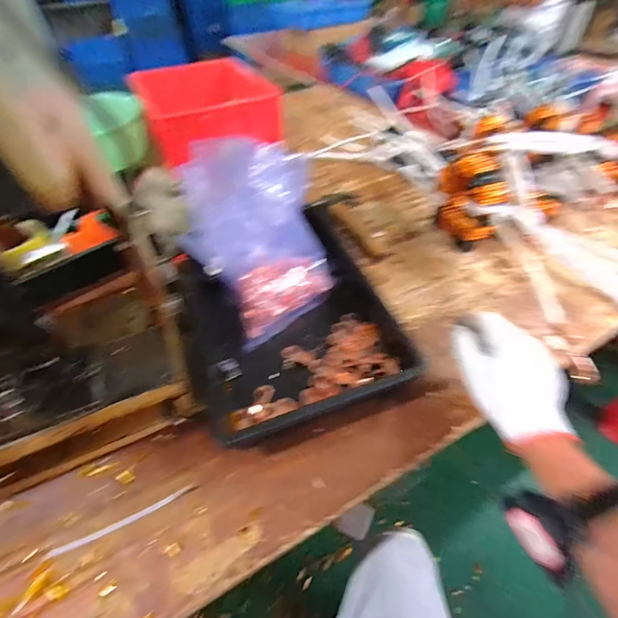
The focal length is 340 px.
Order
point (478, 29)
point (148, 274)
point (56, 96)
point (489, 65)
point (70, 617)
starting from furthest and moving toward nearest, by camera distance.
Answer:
point (478, 29)
point (489, 65)
point (148, 274)
point (70, 617)
point (56, 96)

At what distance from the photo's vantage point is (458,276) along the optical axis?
1.848ft

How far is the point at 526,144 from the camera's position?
675 millimetres

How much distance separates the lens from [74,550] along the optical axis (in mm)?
337

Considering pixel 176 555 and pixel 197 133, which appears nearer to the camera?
pixel 176 555

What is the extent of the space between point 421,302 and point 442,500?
770mm

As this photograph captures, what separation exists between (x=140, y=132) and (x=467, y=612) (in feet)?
4.835

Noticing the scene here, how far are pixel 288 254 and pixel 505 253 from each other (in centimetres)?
37.1

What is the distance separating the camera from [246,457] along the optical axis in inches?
15.35

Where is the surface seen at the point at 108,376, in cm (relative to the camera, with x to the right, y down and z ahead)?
(-21.1, 6.9, 36.0)

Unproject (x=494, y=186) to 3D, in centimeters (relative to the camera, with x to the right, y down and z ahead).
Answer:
(29.1, -19.4, 51.1)

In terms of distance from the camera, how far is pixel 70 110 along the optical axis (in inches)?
9.82

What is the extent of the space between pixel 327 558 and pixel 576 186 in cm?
105.5

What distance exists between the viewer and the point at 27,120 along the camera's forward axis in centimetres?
19.6

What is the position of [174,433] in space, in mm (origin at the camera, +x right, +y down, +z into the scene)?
(-159, 147, 408)

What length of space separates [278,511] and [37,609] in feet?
0.728

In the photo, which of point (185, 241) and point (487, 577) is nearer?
point (185, 241)

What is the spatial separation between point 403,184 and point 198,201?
46.4 centimetres

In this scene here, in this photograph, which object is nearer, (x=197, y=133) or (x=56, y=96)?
(x=56, y=96)

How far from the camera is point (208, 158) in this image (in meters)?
0.486

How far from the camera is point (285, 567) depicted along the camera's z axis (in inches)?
35.53

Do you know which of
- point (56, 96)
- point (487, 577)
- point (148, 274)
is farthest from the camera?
point (487, 577)

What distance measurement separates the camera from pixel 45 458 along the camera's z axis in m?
0.380
